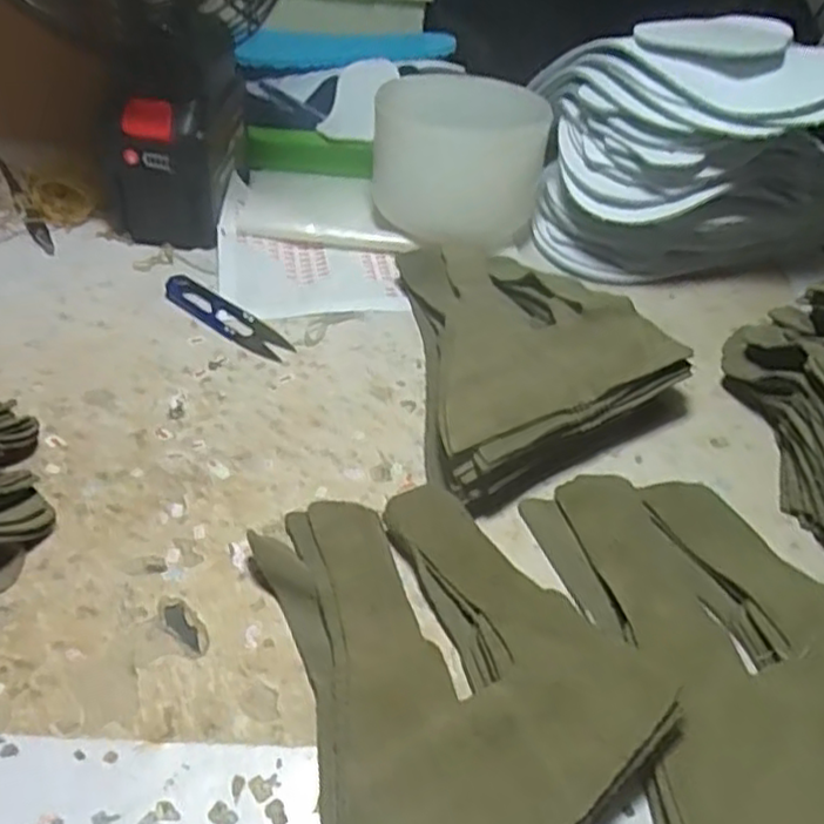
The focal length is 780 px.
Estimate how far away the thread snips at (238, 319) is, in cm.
50.8
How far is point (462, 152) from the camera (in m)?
0.527
